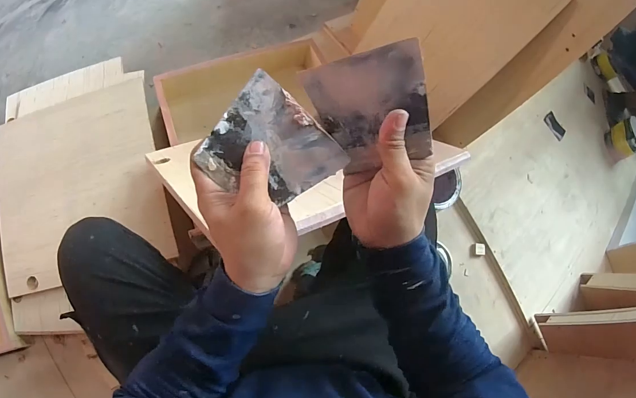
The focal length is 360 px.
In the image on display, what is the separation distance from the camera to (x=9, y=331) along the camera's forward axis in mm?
529

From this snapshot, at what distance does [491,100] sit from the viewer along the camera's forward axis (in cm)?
72.1

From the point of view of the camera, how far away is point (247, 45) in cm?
99.8

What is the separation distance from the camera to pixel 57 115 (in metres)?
0.69

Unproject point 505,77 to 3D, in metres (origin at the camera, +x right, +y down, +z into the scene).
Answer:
(0.417, -0.259, 0.663)

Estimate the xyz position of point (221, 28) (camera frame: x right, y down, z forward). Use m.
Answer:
(-0.287, -0.541, 0.995)

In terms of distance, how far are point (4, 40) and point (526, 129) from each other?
1.86 metres

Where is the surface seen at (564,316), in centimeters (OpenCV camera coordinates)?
(68.2, 30.7, 75.0)

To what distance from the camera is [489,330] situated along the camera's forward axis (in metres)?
0.95

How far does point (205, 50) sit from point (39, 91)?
1.646 ft

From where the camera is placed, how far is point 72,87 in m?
0.72

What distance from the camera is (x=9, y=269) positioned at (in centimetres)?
57.8

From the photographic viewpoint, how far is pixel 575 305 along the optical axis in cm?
97.1

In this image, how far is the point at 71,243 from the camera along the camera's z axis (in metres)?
0.41
